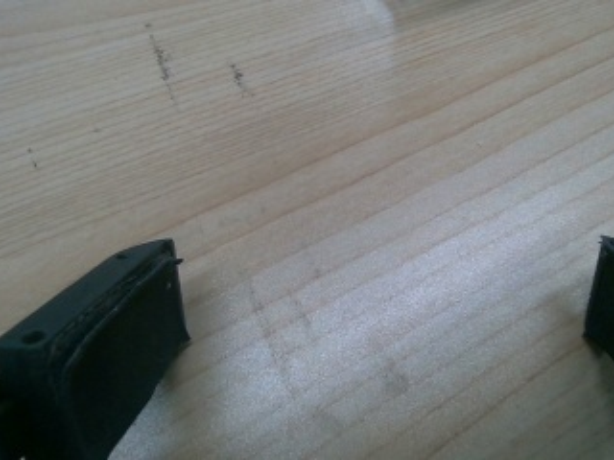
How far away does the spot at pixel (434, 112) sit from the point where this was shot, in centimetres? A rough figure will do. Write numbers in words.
Thirteen centimetres
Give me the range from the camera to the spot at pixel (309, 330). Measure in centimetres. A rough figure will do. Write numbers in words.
Ten centimetres
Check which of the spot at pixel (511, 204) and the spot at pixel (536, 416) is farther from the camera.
The spot at pixel (511, 204)
